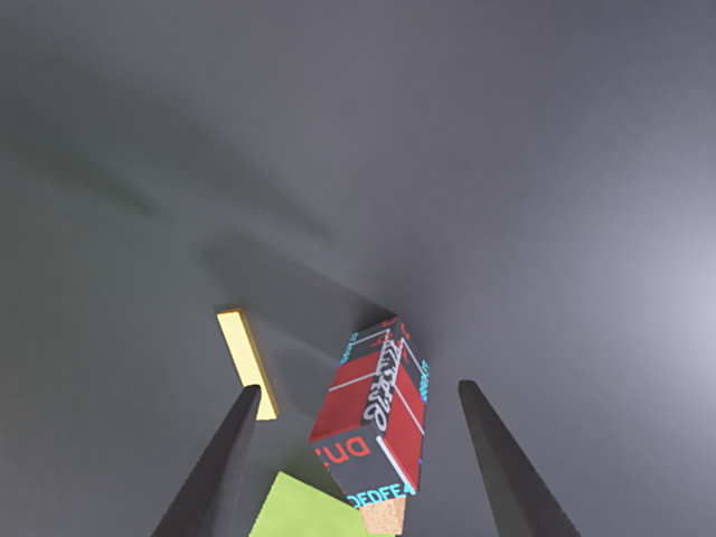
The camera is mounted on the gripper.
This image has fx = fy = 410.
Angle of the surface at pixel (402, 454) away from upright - 1 degree
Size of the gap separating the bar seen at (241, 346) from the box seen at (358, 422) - 5.9 cm
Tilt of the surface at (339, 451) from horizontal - 0 degrees
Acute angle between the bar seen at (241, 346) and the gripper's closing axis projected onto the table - 78 degrees
